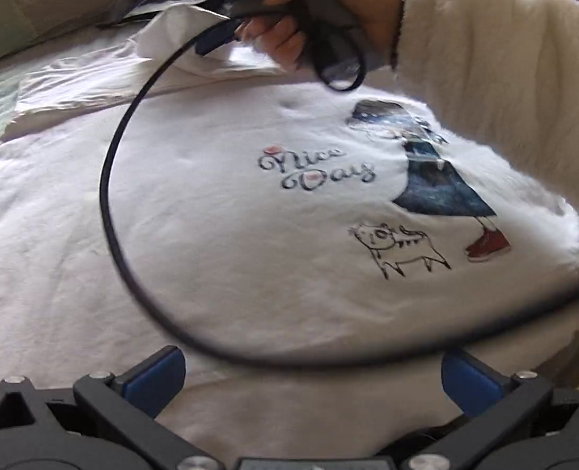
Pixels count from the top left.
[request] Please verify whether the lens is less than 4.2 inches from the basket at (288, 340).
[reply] not in the image
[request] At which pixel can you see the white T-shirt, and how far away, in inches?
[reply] (213, 229), 9 inches
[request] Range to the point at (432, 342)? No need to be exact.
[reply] 7 inches
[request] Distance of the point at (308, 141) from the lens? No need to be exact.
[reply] 11 inches
